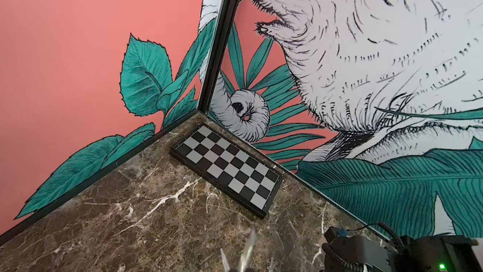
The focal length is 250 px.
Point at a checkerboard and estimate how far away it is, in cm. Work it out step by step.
Position in the image: (241, 176)
Edge pixels: (187, 136), (273, 196)
Apparent size = sqrt((273 - 187)**2 + (196 - 136)**2) = 105 px
Actual size ~ 27.2 cm
Depth = focal length * actual size / apparent size = 250 * 27.2 / 105 = 64.8 cm
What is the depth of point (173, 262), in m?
0.47
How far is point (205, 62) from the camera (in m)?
0.74
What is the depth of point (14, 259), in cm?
39.3
